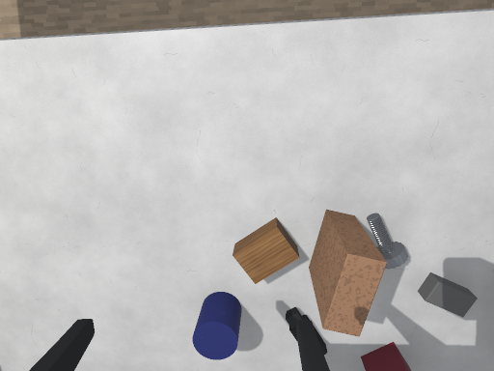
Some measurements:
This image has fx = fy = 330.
Compared with the jaws, the box located at (344, 272) is off to the right.
The axial distance from the jaws to the surface at (392, 315) is 17.0 cm.
The lateral correction needed for the block located at (265, 250) is to the right.
Measured sideways from the fingers, the position of the block located at (447, 295) is 20.6 cm right.
The distance from the fingertips to the bolt is 21.4 cm.
The approach-axis offset between the TCP and the cylinder is 13.1 cm.
The remaining forward travel before the fingers are even with the block located at (447, 295) is 15.0 cm.
The box located at (344, 272) lies ahead of the gripper tips, along the gripper axis, by 8.4 cm.
